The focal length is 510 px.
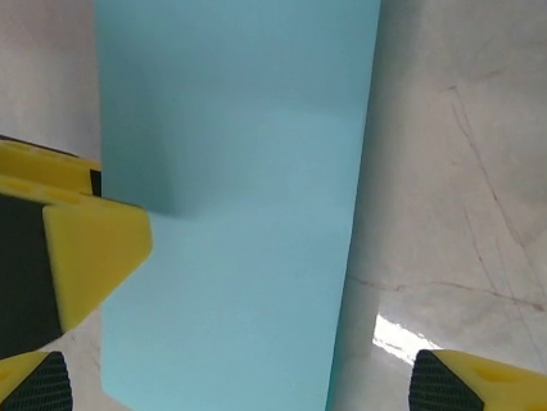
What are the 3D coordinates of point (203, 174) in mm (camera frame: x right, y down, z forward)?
(-23, -10, 161)

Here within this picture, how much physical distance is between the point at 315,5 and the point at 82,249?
0.09m

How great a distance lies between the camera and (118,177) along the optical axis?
6.91 inches

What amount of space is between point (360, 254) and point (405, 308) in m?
0.02

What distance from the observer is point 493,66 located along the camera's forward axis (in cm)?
12.5

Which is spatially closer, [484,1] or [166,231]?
[484,1]

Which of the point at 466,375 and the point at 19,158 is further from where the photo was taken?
the point at 19,158

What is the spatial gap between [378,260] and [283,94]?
0.185ft

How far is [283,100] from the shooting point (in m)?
0.14

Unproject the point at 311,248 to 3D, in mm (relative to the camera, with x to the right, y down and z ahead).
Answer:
(11, 13, 151)

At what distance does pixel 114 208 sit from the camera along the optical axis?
0.474 ft

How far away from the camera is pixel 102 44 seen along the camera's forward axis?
6.51 inches

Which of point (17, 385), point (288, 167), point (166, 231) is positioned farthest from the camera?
point (166, 231)

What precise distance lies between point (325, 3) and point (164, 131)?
0.213 feet

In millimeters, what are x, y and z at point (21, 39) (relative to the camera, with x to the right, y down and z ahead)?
(-137, -90, 259)

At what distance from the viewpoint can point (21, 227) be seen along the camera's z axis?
0.12 meters

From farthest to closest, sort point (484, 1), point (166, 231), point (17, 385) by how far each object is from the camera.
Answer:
1. point (166, 231)
2. point (484, 1)
3. point (17, 385)

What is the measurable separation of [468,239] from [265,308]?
6.4 centimetres

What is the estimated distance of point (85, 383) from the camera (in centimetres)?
27.8

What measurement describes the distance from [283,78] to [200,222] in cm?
5.4

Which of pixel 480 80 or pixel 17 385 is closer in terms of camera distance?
pixel 17 385

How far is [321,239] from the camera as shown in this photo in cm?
14.9

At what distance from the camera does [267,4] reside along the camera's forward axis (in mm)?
142
